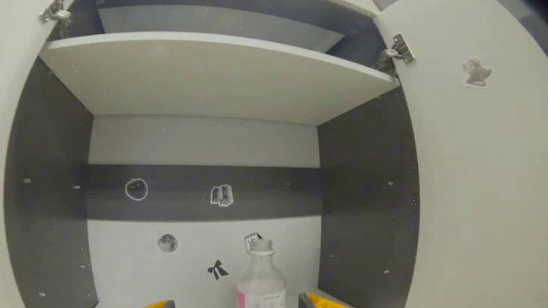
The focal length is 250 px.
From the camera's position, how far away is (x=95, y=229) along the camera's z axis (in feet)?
1.142

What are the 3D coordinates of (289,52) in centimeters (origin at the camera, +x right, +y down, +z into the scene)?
(2.5, -14.7, 28.5)

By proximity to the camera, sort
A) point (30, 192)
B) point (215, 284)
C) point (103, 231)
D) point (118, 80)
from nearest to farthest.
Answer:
point (30, 192) → point (118, 80) → point (103, 231) → point (215, 284)

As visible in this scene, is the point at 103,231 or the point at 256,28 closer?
the point at 103,231

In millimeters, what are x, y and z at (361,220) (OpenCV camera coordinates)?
(169, 137, 424)

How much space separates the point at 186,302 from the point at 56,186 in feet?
1.172

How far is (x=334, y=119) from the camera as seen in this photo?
1.750 feet

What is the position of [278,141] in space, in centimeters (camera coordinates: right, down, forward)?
(1.2, -3.1, 54.5)

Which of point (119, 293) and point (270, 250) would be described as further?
point (119, 293)

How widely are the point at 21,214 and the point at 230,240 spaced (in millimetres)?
380

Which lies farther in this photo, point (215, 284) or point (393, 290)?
point (215, 284)

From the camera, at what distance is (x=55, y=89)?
0.733 feet

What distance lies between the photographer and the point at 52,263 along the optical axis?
190 mm

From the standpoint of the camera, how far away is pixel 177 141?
0.456 metres

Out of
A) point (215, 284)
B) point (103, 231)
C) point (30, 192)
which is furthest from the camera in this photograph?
point (215, 284)

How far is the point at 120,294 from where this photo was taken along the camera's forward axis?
33.3 cm

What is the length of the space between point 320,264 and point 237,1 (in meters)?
0.645

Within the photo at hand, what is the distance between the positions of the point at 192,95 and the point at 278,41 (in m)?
0.250

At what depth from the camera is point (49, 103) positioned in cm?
21.4

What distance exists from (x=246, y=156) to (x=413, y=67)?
377mm

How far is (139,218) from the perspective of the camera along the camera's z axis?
0.390 meters

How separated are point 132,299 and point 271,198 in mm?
383

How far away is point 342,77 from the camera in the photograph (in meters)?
0.348
